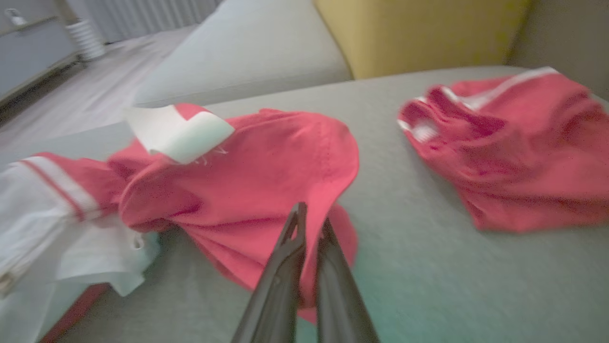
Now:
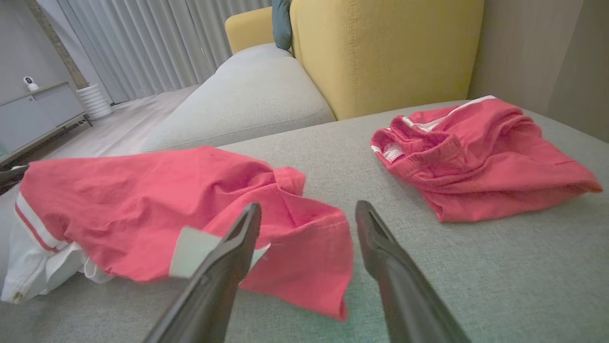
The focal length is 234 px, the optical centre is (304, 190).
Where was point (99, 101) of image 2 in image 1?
[91, 39]
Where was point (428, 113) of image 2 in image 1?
[473, 84]
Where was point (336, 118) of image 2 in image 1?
[351, 76]
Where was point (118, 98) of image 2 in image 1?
[113, 37]
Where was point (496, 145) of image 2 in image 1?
[557, 138]
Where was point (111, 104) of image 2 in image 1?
[105, 43]
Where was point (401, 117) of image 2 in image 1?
[440, 87]
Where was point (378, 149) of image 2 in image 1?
[406, 126]
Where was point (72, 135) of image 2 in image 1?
[66, 77]
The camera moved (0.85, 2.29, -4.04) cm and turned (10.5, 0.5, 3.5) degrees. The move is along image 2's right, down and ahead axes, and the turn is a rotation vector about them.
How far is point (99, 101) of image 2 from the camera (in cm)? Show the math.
In image 1: (91, 39)
Lens distortion: too large to triangulate
Estimated depth ≈ 276.0 cm
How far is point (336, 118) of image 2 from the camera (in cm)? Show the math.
In image 1: (351, 76)
Lens distortion: small
Corrected for the turn = (351, 76) rotated by (-10.5, -0.5, -3.5) degrees = (340, 123)
Disparity in y = 123 − 118 = 5 px, too small to triangulate
Estimated depth ≈ 67.0 cm
